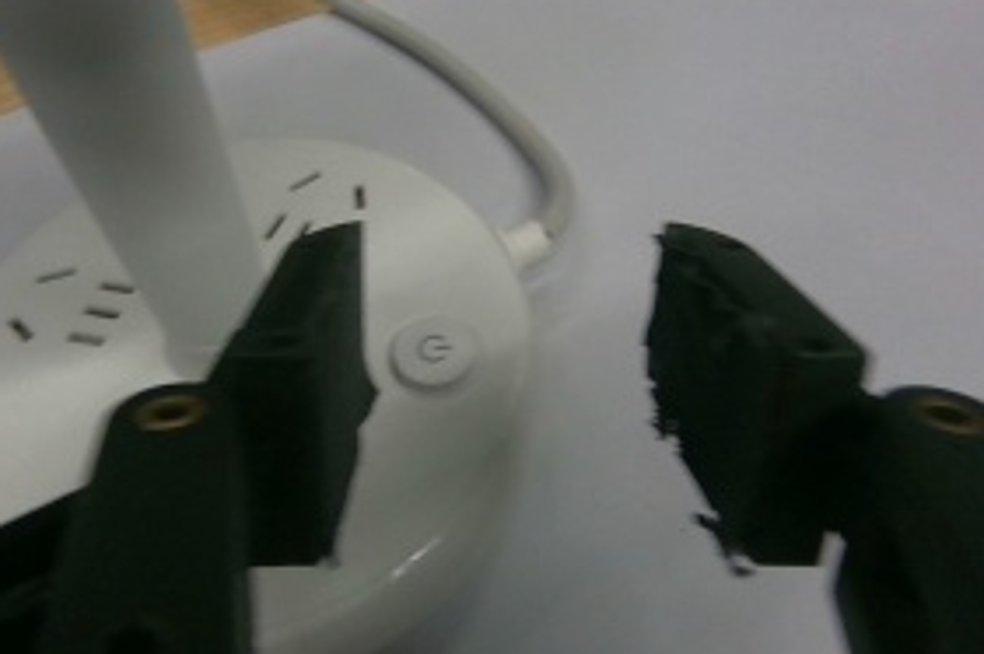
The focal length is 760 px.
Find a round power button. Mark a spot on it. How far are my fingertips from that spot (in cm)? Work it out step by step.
Where the fingertips would meet: pixel (506, 309), depth ~ 11.4 cm
Round power button: pixel (432, 347), depth ~ 14.4 cm
Ahead = object depth - fingertip depth = 14.4 - 11.4 = 3.0 cm
Right of the fingertips ~ -1.1 cm
Down from the fingertips ~ 0.9 cm
Distance = sqrt(ahead**2 + right**2 + down**2) = sqrt(3.0**2 + (-1.1)**2 + 0.9**2) = 3.3 cm
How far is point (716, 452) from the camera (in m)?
0.085
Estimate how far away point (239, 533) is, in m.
0.059
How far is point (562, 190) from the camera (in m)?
0.206
